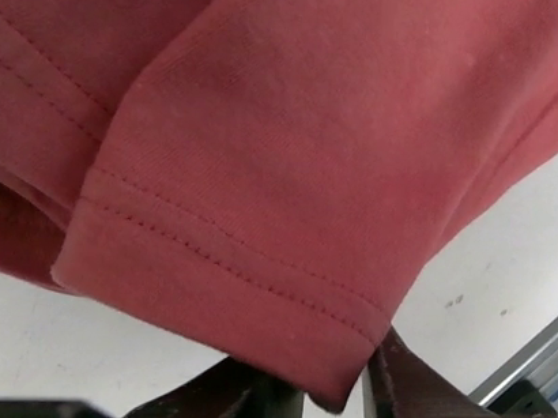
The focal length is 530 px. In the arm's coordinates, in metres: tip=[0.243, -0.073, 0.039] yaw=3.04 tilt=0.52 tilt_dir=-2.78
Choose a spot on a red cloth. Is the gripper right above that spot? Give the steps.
Red cloth: pixel (219, 130)
Spot straight below the gripper: (288, 246)
Gap right in the image ≈ -0.025 m
Gap up in the image ≈ 0.063 m
Image right, in the arm's axes = (cos(yaw), sin(yaw)) = (cos(3.04), sin(3.04)) = (-0.995, 0.101)
Image up, in the arm's axes = (-sin(yaw), cos(yaw)) = (-0.101, -0.995)
Move = gap right × image right + gap up × image up = -0.025 × (-0.995, 0.101) + 0.063 × (-0.101, -0.995) = (0.019, -0.065) m
Target = tip + move = (0.243, -0.073) + (0.019, -0.065) = (0.262, -0.138) m
Length of the move = √(0.019² + (-0.065)²) = 0.068 m
Lined up (within 0.02 m)? 0.068 ≥ 0.02, so no
